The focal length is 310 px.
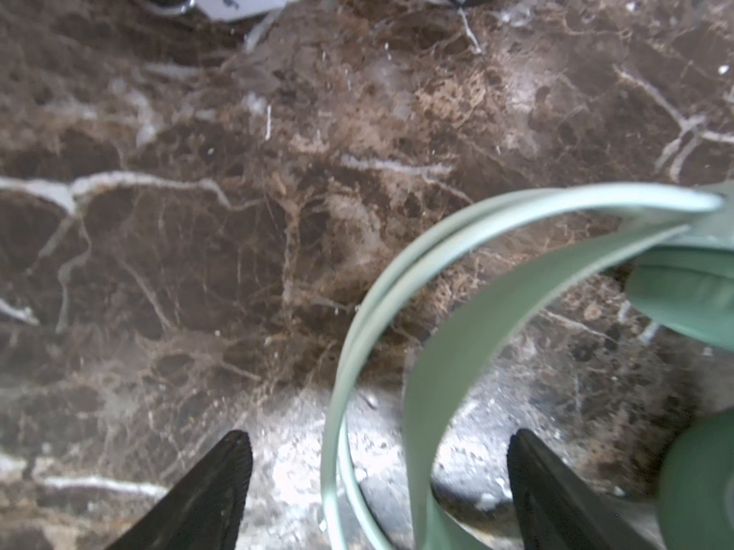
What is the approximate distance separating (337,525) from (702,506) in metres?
0.15

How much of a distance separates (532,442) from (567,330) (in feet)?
0.27

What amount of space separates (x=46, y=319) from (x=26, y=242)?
0.03 m

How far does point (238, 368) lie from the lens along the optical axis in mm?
131

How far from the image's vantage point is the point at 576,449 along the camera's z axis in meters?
0.14

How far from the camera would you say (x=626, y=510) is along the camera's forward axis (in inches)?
5.74

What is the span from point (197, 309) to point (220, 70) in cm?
9.0

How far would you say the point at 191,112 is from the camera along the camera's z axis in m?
0.12

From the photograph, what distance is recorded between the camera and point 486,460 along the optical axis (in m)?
0.14

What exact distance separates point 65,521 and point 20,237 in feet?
0.35

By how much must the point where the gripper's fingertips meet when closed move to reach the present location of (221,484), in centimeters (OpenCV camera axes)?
(-4.3, 0.4, -0.7)

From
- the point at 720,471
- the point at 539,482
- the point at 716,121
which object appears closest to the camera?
the point at 539,482

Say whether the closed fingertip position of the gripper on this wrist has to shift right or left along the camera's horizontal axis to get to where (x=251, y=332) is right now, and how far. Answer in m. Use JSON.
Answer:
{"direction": "left", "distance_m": 0.051}

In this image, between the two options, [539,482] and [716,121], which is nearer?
[539,482]

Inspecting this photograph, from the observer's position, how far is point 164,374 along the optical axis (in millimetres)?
129

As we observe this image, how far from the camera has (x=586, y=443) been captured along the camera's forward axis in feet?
0.47

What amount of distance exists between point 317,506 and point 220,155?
145mm

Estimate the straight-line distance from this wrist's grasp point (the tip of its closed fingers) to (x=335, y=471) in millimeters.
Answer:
49

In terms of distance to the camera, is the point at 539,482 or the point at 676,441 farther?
the point at 676,441

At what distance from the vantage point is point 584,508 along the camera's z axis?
0.06m

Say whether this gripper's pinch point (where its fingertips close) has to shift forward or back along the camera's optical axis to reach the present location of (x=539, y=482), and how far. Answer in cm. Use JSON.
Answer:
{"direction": "back", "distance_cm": 2.7}

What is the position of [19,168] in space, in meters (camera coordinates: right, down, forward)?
(-0.132, -0.038, 0.122)

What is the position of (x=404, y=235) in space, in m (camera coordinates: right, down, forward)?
(0.016, -0.016, 0.133)

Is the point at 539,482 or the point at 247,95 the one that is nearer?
the point at 539,482

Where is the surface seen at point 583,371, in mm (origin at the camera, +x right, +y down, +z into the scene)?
(102, 43, 141)

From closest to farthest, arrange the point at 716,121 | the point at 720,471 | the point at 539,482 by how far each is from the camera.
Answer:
the point at 539,482, the point at 720,471, the point at 716,121

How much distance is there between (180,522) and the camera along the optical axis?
0.07 m
